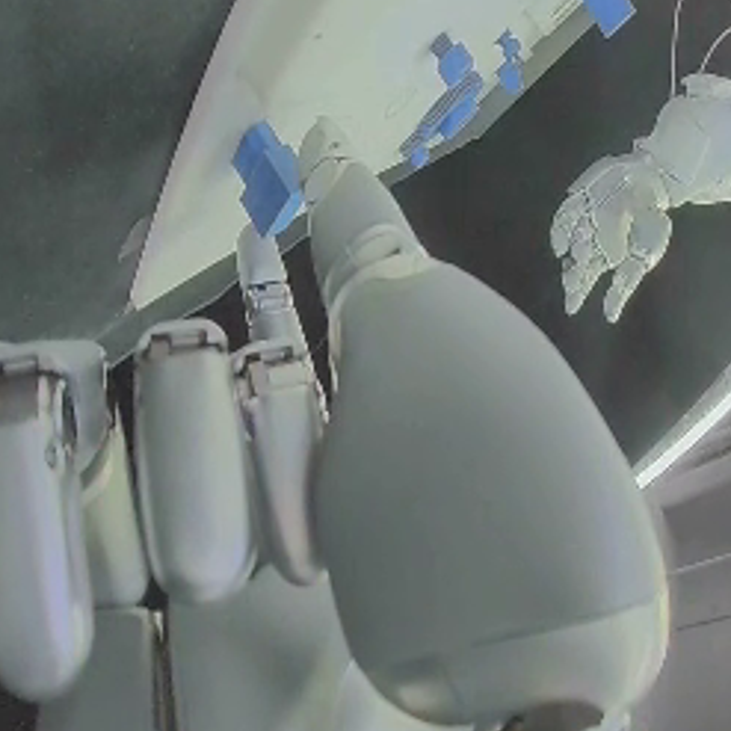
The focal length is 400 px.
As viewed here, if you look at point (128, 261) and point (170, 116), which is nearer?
point (170, 116)

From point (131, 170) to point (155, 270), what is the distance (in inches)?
2.52

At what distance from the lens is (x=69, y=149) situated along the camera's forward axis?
0.222 ft

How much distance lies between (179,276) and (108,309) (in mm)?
40

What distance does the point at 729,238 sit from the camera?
91.0 cm

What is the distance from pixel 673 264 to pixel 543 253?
17.53 inches

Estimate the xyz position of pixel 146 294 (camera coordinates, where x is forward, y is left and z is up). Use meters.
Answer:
(0.164, 0.099, 0.024)

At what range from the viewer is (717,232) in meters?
0.915

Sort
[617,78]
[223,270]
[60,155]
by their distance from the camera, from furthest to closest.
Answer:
[617,78] > [223,270] > [60,155]

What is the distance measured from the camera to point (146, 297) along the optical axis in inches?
6.53

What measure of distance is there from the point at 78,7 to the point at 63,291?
91 millimetres

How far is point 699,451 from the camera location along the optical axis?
87.58 inches

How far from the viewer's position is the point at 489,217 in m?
1.052

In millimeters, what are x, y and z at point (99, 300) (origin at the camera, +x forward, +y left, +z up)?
(139, 108, 18)

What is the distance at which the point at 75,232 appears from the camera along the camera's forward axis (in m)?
0.093

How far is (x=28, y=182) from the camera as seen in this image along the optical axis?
0.064m

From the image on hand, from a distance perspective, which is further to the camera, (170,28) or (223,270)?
(223,270)

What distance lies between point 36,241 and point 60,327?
5.8cm

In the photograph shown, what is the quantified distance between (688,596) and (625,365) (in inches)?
80.49

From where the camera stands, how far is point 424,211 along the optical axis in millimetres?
1072

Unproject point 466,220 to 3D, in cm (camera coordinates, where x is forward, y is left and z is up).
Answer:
(106.7, -28.5, 32.4)

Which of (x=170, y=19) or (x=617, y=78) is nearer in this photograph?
(x=170, y=19)

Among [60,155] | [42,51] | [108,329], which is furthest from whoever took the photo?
[108,329]
